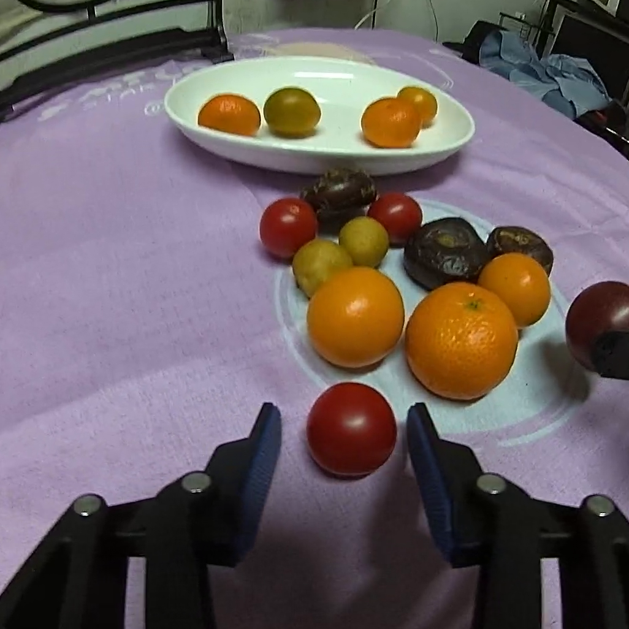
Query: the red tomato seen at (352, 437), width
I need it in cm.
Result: roughly 2.8 centimetres
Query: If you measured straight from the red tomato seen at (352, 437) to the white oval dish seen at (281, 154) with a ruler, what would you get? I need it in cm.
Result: They're about 15.3 centimetres apart.
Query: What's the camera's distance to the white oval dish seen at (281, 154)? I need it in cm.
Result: It's roughly 19.0 centimetres from the lens.
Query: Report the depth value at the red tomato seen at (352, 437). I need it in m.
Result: 0.107 metres or so.
